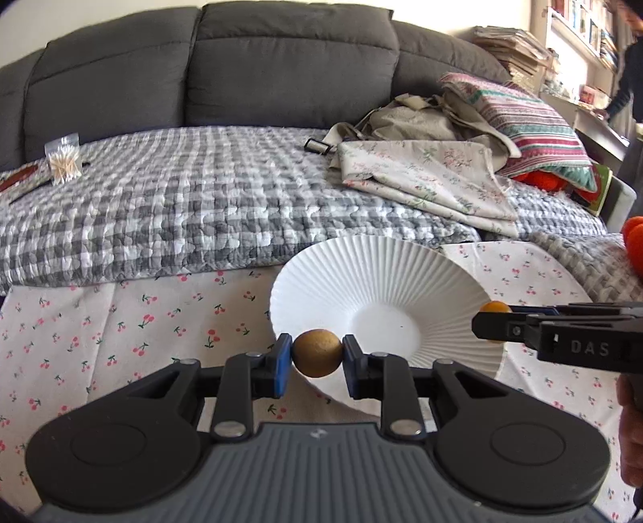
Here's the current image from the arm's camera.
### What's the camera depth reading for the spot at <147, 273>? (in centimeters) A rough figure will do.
about 29 cm

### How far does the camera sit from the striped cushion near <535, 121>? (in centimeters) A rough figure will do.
about 50 cm

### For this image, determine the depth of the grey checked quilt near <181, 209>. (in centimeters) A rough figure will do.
about 32 cm

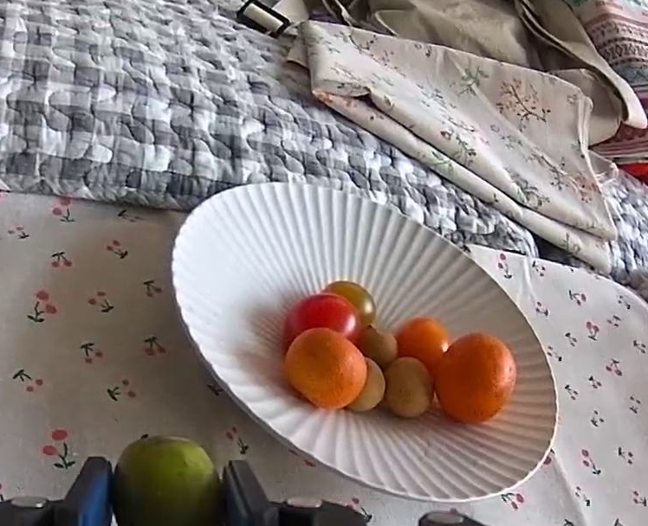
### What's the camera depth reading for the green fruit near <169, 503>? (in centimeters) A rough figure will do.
about 12 cm

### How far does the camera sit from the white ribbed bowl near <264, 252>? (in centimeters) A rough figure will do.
about 35 cm

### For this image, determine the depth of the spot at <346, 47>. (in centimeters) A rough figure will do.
about 58 cm

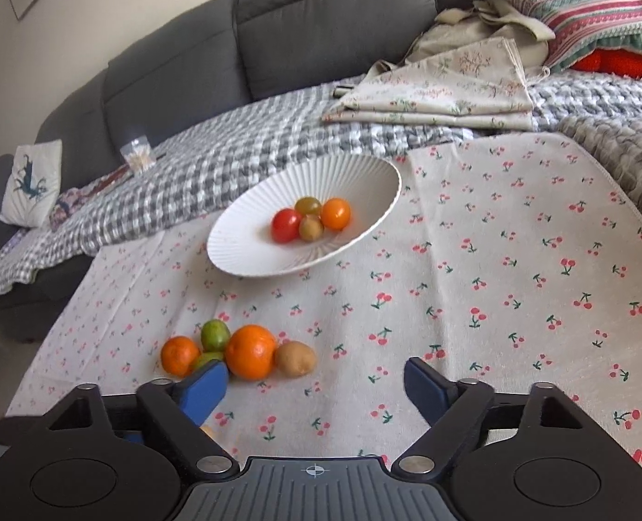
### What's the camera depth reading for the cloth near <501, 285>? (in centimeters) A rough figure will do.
about 24 cm

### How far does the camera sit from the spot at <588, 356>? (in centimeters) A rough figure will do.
about 16 cm

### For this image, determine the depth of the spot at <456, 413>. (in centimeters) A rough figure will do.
about 7 cm

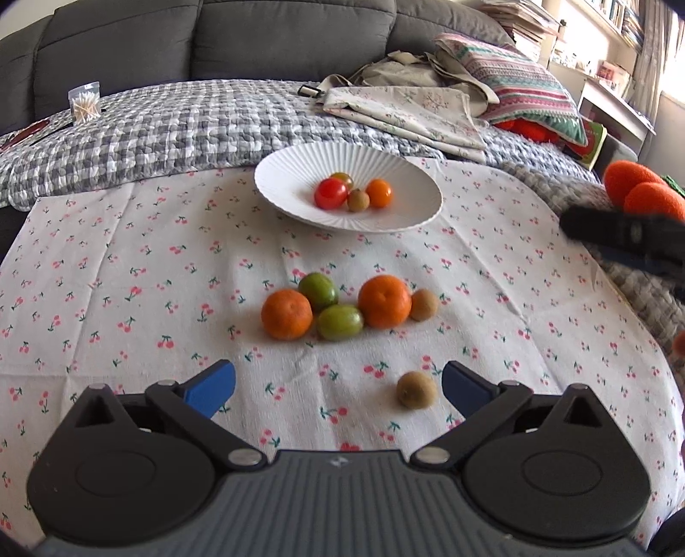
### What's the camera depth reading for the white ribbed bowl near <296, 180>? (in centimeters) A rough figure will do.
about 37 cm

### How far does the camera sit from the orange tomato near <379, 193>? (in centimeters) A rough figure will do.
about 35 cm

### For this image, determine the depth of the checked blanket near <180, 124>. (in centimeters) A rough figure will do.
about 39 cm

